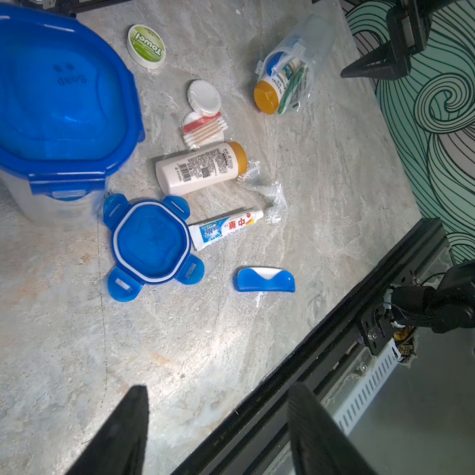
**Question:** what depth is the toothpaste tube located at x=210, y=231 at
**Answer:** roughly 324 millimetres

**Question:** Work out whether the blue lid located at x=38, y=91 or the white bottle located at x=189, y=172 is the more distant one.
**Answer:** the white bottle

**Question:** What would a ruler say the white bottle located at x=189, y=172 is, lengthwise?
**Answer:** roughly 117 millimetres

